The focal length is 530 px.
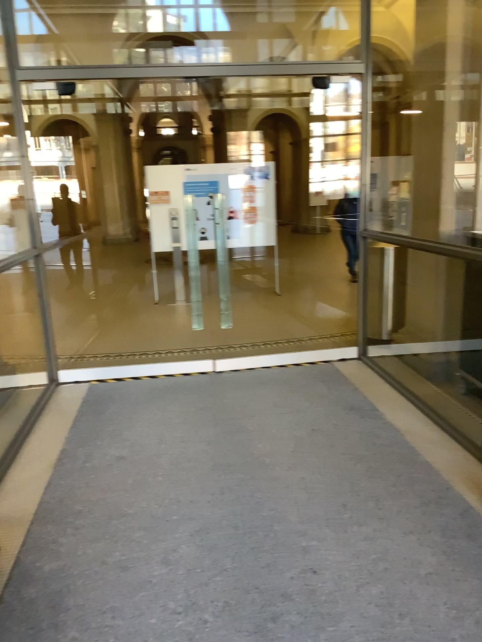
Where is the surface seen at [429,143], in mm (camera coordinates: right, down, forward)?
(1415, -1279, 3982)

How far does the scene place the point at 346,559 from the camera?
7.30ft

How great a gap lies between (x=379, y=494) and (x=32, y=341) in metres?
3.57

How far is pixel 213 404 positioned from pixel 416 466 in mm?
1548

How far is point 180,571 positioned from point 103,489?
81 centimetres

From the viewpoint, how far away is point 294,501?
8.73ft

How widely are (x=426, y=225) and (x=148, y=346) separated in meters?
2.62

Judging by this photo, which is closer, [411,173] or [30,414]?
[30,414]

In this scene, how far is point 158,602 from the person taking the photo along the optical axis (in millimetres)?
2045

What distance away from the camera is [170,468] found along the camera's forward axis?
9.88ft

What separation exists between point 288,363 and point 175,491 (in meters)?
2.09

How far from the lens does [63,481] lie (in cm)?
292

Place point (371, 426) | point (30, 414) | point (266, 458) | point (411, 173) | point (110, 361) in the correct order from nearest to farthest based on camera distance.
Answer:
point (266, 458) < point (371, 426) < point (30, 414) < point (411, 173) < point (110, 361)

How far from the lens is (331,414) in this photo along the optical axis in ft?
12.0

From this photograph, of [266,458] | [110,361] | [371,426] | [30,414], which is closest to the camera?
[266,458]

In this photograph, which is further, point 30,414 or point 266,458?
point 30,414

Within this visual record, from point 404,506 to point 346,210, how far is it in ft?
9.40

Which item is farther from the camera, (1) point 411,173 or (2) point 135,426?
(1) point 411,173

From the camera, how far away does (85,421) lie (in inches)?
145

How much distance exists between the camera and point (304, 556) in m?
2.25

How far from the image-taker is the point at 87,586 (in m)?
2.13

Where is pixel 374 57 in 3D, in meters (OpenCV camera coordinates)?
(1.10, -2.09, 4.35)

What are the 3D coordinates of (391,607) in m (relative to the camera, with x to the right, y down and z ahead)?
(0.56, 1.08, 1.96)
